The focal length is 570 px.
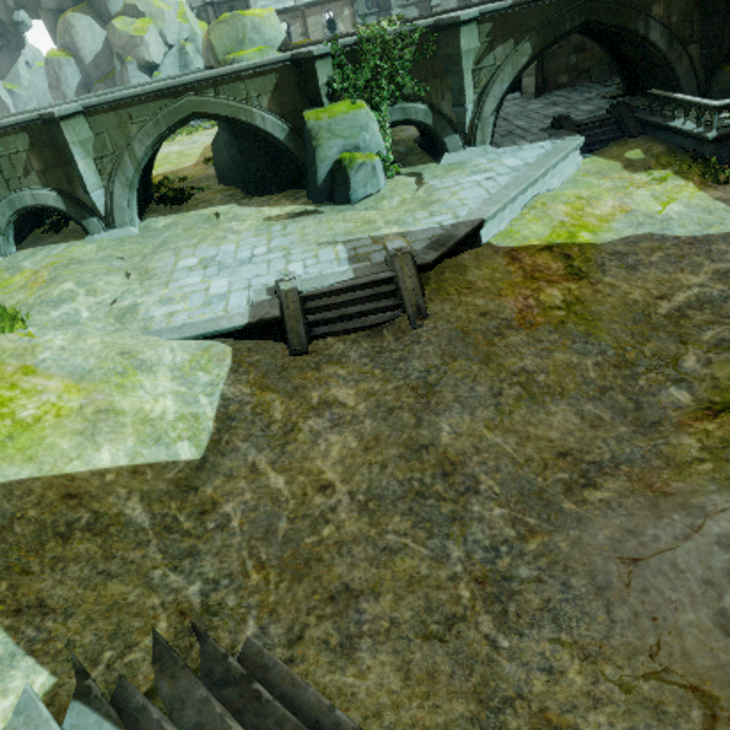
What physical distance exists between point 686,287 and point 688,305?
779 mm

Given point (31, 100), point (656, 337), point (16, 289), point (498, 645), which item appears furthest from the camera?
point (31, 100)

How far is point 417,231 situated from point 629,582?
10888 mm

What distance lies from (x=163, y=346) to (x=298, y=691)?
27.4 ft

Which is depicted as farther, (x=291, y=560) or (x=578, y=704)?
(x=291, y=560)

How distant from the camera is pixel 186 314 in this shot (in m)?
14.5

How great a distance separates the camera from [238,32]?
2088cm

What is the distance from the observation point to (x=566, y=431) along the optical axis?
10958 mm

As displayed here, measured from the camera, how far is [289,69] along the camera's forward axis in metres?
19.2

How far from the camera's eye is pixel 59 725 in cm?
677

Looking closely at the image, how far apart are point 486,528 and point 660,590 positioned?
239cm

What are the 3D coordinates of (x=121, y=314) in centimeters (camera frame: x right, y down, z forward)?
(-681, -145, 1526)

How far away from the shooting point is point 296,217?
19422 millimetres

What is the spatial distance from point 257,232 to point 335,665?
563 inches

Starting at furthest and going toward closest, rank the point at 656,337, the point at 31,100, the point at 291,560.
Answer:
the point at 31,100 > the point at 656,337 > the point at 291,560

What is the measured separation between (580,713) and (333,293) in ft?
32.5

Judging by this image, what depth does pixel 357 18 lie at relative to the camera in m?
49.6

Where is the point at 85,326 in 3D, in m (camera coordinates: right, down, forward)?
(-7.26, -1.02, 14.17)

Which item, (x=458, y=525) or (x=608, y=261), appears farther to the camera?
(x=608, y=261)

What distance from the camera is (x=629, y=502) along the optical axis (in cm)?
926

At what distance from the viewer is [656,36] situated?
20.3 metres

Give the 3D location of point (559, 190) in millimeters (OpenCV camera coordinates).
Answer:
(6565, -6040, 19400)

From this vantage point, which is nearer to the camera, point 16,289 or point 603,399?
point 603,399
